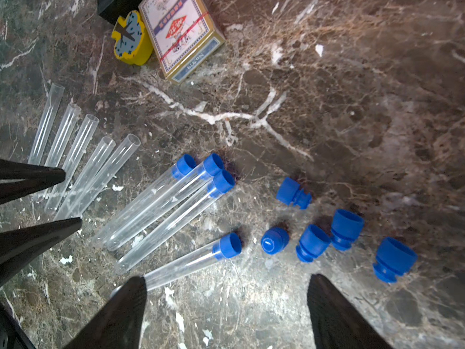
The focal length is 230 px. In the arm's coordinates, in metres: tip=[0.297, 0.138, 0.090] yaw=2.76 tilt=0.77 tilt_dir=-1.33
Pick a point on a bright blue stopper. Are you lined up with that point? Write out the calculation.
Bright blue stopper: at (274, 240)
Spot straight below the gripper: (270, 253)
Gap right in the image ≈ 0.002 m
Gap up in the image ≈ 0.007 m
Image right, in the arm's axes = (cos(yaw), sin(yaw)) = (cos(2.76), sin(2.76)) = (-0.928, 0.372)
Image up, in the arm's axes = (-sin(yaw), cos(yaw)) = (-0.372, -0.928)
Move = gap right × image right + gap up × image up = 0.002 × (-0.928, 0.372) + 0.007 × (-0.372, -0.928) = (-0.004, -0.006) m
Target = tip + move = (0.297, 0.138) + (-0.004, -0.006) = (0.293, 0.132) m
Distance to move = √((-0.004)² + (-0.006)²) = 0.007 m
Lined up (within 0.02 m)? 0.007 < 0.02, so yes
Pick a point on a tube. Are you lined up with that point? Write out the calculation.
Tube: at (223, 182)
Spot straight below the gripper: (270, 253)
Gap right in the image ≈ -0.037 m
Gap up in the image ≈ 0.042 m
Image right, in the arm's axes = (cos(yaw), sin(yaw)) = (cos(2.76), sin(2.76)) = (-0.928, 0.372)
Image up, in the arm's axes = (-sin(yaw), cos(yaw)) = (-0.372, -0.928)
Move = gap right × image right + gap up × image up = -0.037 × (-0.928, 0.372) + 0.042 × (-0.372, -0.928) = (0.019, -0.053) m
Target = tip + move = (0.297, 0.138) + (0.019, -0.053) = (0.316, 0.085) m
Distance to move = √(0.019² + (-0.053)²) = 0.056 m
Lined up (within 0.02 m)? 0.056 ≥ 0.02, so no
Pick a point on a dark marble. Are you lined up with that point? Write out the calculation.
Dark marble: at (392, 48)
Spot straight below the gripper: (270, 253)
Gap right in the image ≈ 0.073 m
Gap up in the image ≈ 0.118 m
Image right, in the arm's axes = (cos(yaw), sin(yaw)) = (cos(2.76), sin(2.76)) = (-0.928, 0.372)
Image up, in the arm's axes = (-sin(yaw), cos(yaw)) = (-0.372, -0.928)
Move = gap right × image right + gap up × image up = 0.073 × (-0.928, 0.372) + 0.118 × (-0.372, -0.928) = (-0.112, -0.082) m
Target = tip + move = (0.297, 0.138) + (-0.112, -0.082) = (0.185, 0.056) m
Distance to move = √((-0.112)² + (-0.082)²) = 0.139 m
Lined up (within 0.02 m)? 0.139 ≥ 0.02, so no
